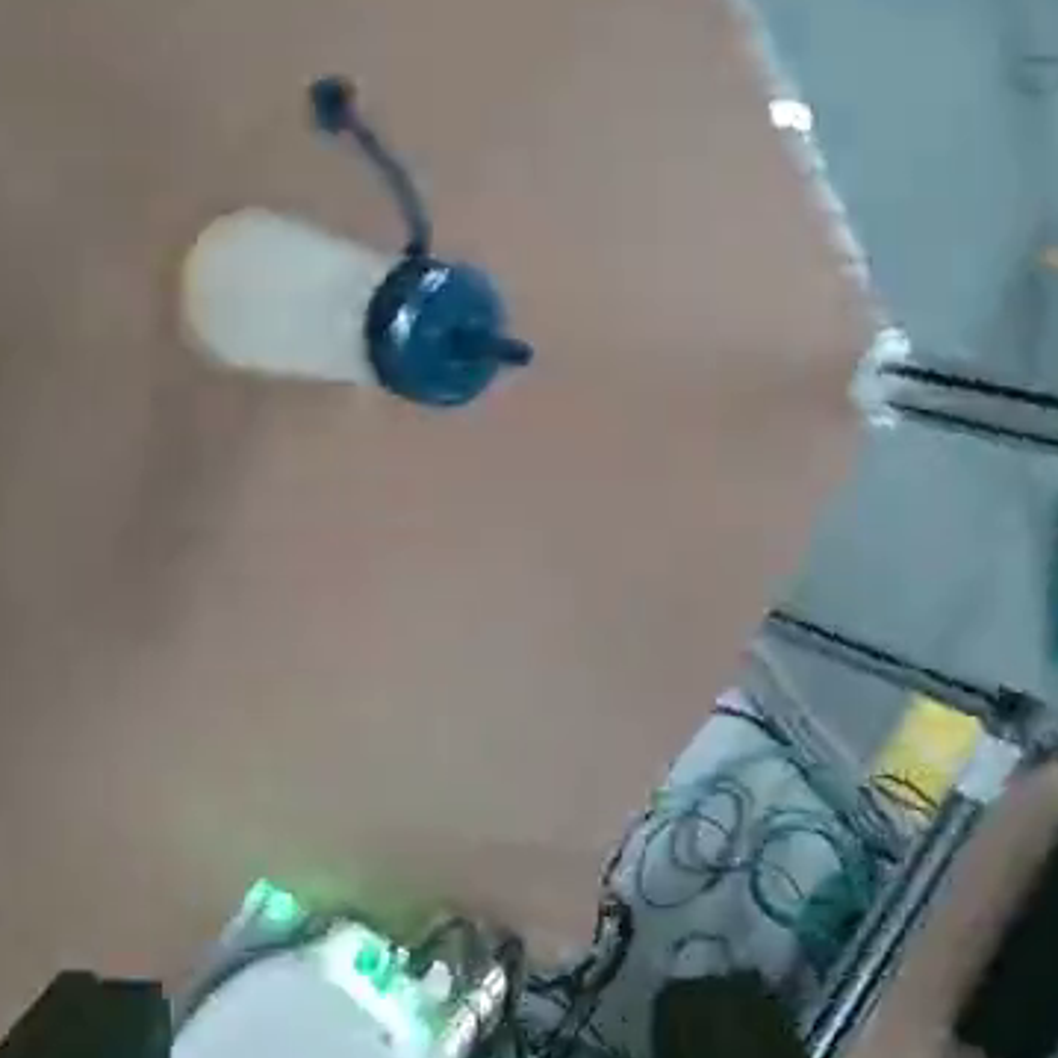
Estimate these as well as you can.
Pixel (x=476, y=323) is 161 millimetres above the work surface.
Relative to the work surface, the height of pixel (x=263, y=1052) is 57 millimetres.
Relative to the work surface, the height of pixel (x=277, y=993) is 34 millimetres.
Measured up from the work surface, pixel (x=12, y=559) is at 0 millimetres.
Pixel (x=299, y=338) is 95 millimetres above the work surface.
